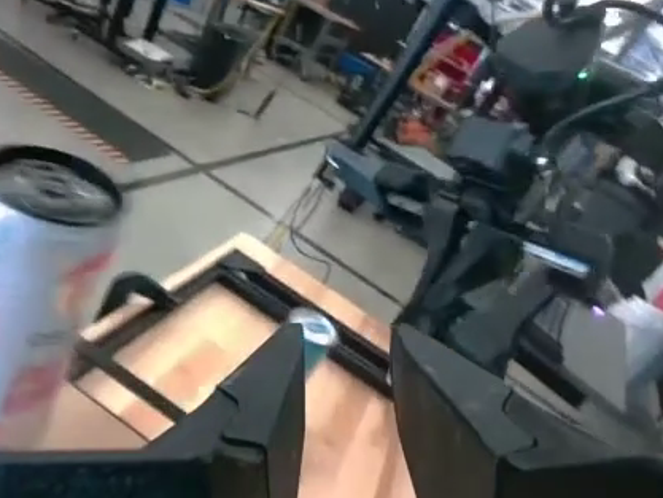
[request] How far away does the can at (16, 303) sit from the point where this was shot? Reply in plain English.
[reply] The camera is separated from the can at (16, 303) by 0.2 m.
[request] farther from camera: the surface at (110, 468) or the surface at (127, 91)? Reply in plain English.
[reply] Between the surface at (110, 468) and the surface at (127, 91), the object deeper in the scene is the surface at (127, 91).
[request] Is the distance from the camera to the surface at (191, 207) smaller than the distance from the camera to the surface at (217, 269)?
[reply] no
[request] depth of the surface at (286, 167)
Reply in plain English.
[reply] The surface at (286, 167) appears at a camera distance of 4.0 m.
[request] Can you tell how far the surface at (279, 182) is from the camera? Reply in plain English.
[reply] The z-distance from the camera to the surface at (279, 182) is 3.6 m.
[request] Give me the depth of the surface at (643, 357). Reply in plain English.
[reply] From where the picture was taken, the surface at (643, 357) is about 3.2 m away.
[request] Find the real distance, not the image one, between the surface at (127, 91) and the surface at (110, 468). Reply in plain English.
[reply] The surface at (127, 91) and the surface at (110, 468) are 4.0 m apart.
